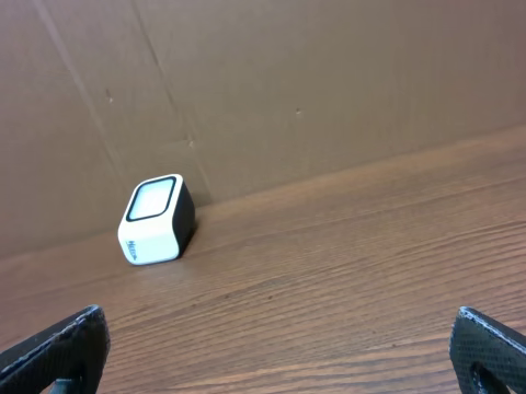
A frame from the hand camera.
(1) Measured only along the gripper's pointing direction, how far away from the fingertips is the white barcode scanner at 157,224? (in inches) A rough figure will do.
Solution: 14 inches along the approach axis.
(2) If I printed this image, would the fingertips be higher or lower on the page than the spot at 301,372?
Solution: In the image, the fingertips appear higher than the spot at 301,372.
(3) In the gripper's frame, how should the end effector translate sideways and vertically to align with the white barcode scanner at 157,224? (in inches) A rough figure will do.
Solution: Move the gripper 7 inches left and 7 inches down.
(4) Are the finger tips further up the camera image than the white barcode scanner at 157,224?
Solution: No.
